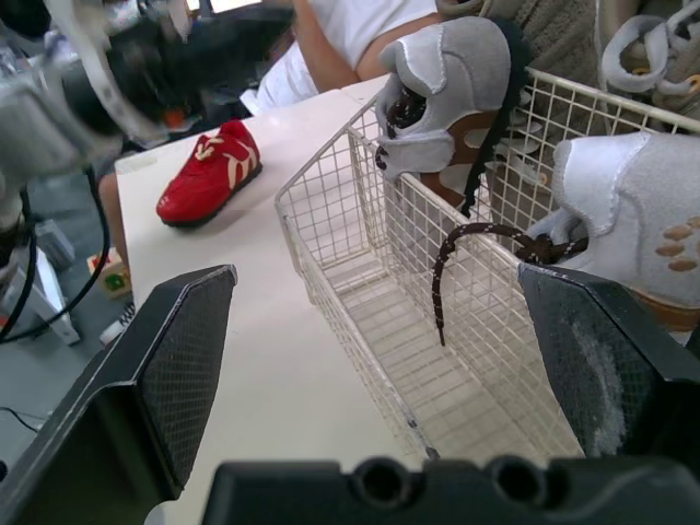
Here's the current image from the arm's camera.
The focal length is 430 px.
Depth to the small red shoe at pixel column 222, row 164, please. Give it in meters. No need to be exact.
0.51 m, roughly.
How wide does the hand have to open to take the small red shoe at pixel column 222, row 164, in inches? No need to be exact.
3 in, roughly.
